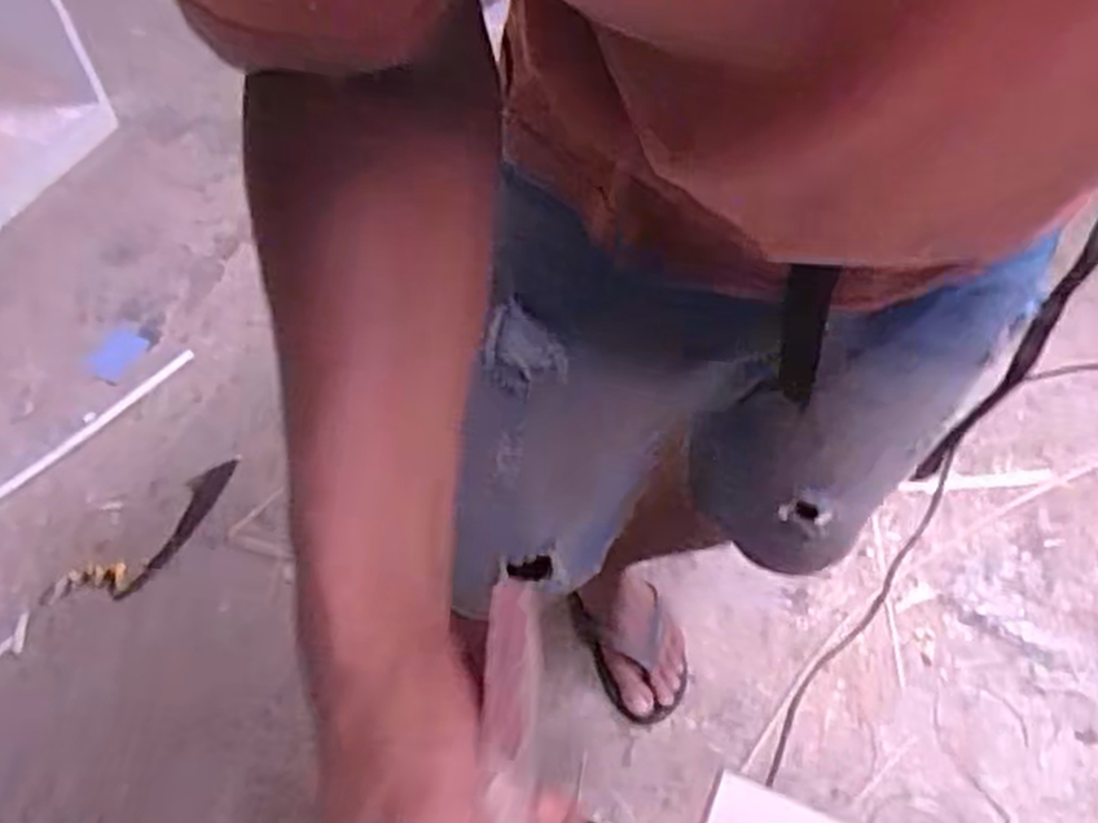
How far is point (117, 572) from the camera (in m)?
1.252
